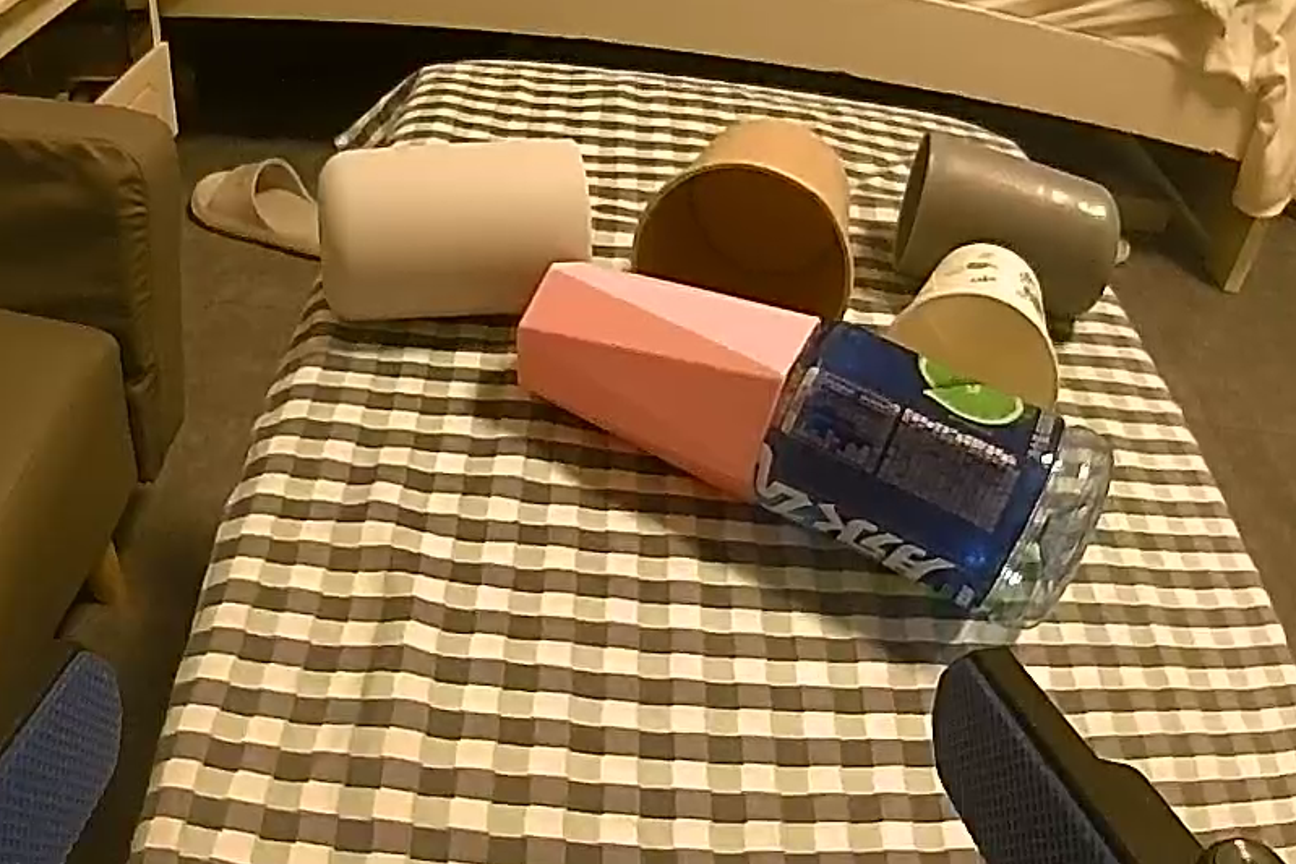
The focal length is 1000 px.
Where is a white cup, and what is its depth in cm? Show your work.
Pixel: (456, 230)
Edges: (321, 237), (591, 224)
Size in the image = sqrt((591 - 321)**2 + (237 - 224)**2) = 270 px
Physical size ~ 10.1 cm
Depth = focal length * physical size / size in the image = 1000 * 10.1 / 270 = 37.4 cm
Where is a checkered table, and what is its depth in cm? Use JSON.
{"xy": [562, 803], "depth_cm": 25.1}
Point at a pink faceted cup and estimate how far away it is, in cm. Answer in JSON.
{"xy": [659, 373], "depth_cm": 32.3}
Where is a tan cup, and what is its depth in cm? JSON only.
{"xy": [748, 219], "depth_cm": 37.7}
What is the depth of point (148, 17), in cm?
124.9
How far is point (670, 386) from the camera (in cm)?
32.2
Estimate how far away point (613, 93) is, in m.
0.580
